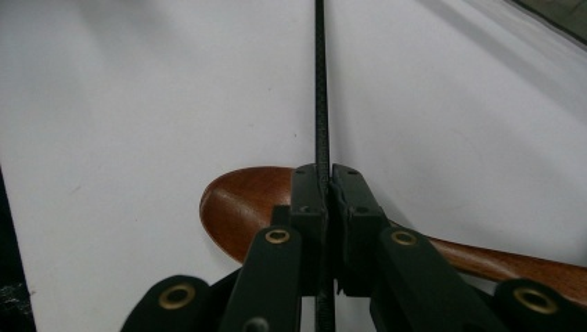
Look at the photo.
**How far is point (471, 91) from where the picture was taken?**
0.134 metres

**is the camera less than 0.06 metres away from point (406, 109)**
no

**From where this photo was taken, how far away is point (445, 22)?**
0.153 metres

